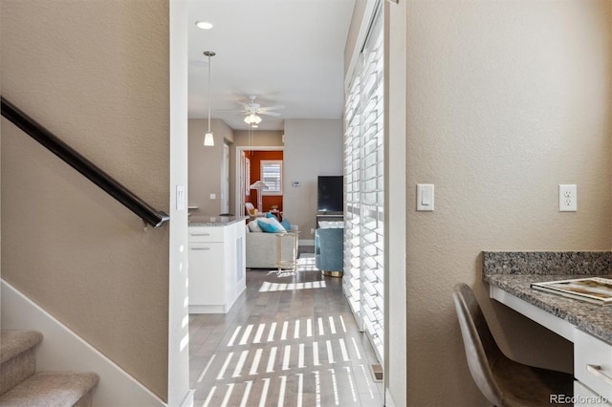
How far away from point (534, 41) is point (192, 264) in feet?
10.8

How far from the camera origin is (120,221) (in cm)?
188

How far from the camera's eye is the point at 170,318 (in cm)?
189

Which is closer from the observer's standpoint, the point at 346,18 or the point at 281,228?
the point at 346,18

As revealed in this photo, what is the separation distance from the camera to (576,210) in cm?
172

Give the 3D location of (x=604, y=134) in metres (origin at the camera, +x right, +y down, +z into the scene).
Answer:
(1.28, -0.30, 1.72)

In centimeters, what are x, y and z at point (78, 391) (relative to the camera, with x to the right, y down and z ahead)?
(-96, 79, 170)

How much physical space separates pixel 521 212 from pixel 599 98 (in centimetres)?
58

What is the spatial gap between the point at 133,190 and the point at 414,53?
1401mm

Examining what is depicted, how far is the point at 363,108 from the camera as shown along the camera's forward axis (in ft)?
10.8

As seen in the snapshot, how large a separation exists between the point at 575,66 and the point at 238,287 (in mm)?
3852

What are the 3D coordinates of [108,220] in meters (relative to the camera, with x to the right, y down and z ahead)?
(-0.93, 0.08, 1.88)

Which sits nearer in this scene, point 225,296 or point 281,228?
point 225,296

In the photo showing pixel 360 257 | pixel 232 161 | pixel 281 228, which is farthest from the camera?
pixel 232 161

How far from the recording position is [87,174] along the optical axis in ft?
5.75

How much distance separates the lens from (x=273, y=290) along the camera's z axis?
16.4ft

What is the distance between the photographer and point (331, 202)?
29.7 ft

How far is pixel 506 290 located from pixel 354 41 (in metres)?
2.85

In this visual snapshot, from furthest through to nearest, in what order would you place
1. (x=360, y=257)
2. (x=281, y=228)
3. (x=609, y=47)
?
(x=281, y=228) → (x=360, y=257) → (x=609, y=47)

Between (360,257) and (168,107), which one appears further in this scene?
(360,257)

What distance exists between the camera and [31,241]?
1881mm

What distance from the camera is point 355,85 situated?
12.7ft

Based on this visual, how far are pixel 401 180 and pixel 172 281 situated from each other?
45.7 inches
